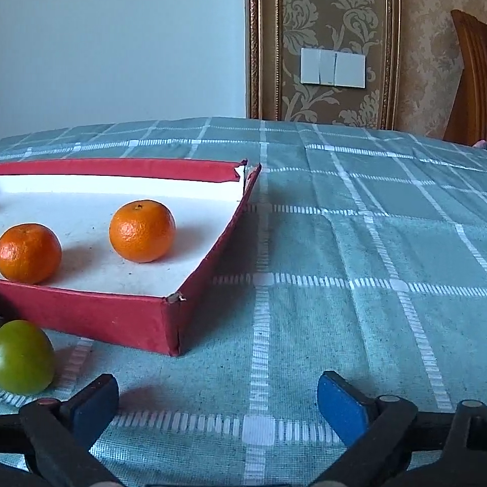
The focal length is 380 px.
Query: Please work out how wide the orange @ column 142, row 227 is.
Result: 43mm
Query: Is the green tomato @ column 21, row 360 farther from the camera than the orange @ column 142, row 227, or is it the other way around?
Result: the orange
